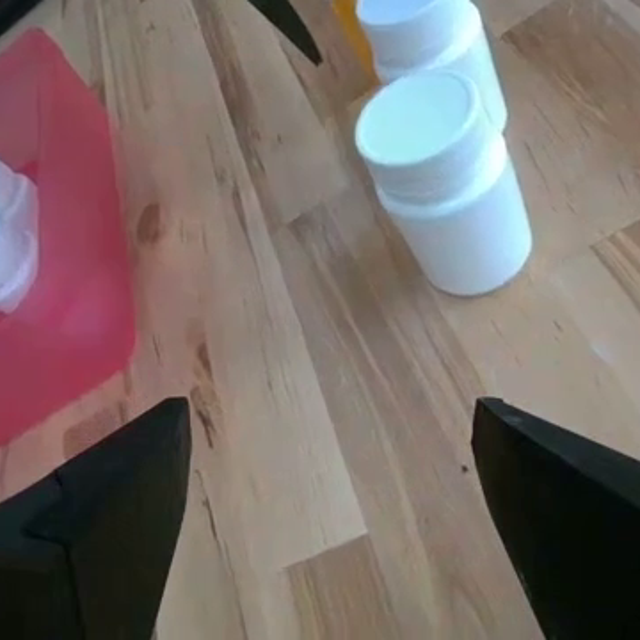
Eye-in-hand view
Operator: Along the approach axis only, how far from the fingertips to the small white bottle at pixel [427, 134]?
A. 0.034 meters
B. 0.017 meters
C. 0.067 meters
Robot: C. 0.067 meters
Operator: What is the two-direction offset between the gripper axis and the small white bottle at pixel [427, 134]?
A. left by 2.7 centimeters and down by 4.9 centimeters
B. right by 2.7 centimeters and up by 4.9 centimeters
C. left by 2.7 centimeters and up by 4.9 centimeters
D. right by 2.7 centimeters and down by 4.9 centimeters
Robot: B. right by 2.7 centimeters and up by 4.9 centimeters
